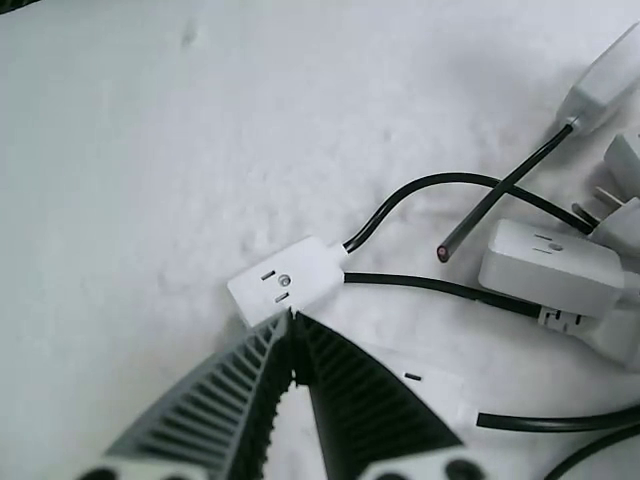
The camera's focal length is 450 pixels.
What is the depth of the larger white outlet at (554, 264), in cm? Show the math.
True span ≈ 2.8 cm
Edges: (543, 305), (564, 234)
Span in pixels = √((564 − 543)² + (305 − 234)²) = 74 px
Distance = focal length × true span ÷ span in pixels = 450 × 2.8 ÷ 74 = 17.0 cm
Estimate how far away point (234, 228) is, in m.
0.22
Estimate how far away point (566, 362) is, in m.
0.17
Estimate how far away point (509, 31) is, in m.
0.22
